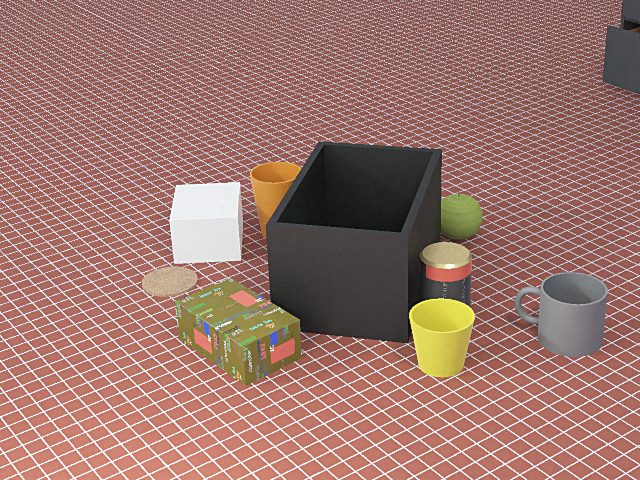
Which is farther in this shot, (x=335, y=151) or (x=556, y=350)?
(x=335, y=151)

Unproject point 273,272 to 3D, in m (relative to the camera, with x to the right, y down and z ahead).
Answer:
(-0.066, 0.046, 1.602)

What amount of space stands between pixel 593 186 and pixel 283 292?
0.70 meters

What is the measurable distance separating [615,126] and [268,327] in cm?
105.0

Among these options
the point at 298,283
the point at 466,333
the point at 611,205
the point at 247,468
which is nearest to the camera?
the point at 247,468

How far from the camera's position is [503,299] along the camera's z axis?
1698 mm

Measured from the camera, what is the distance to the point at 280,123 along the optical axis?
2349mm

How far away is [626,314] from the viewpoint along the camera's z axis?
1.65m

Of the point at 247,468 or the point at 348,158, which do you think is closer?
the point at 247,468

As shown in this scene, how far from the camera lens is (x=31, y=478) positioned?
4.498ft

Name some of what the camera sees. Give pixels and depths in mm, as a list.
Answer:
- box (207, 223): 1800 mm
- can (445, 272): 1576 mm

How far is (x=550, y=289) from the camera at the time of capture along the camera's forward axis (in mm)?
1598

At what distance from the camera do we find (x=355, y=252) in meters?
1.55

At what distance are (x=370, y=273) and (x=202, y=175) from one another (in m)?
0.66

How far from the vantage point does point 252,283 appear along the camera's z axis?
176.8cm

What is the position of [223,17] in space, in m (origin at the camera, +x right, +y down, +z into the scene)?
(-0.258, -0.595, 3.028)

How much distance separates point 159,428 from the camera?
4.755 feet

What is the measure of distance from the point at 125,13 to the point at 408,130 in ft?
3.75
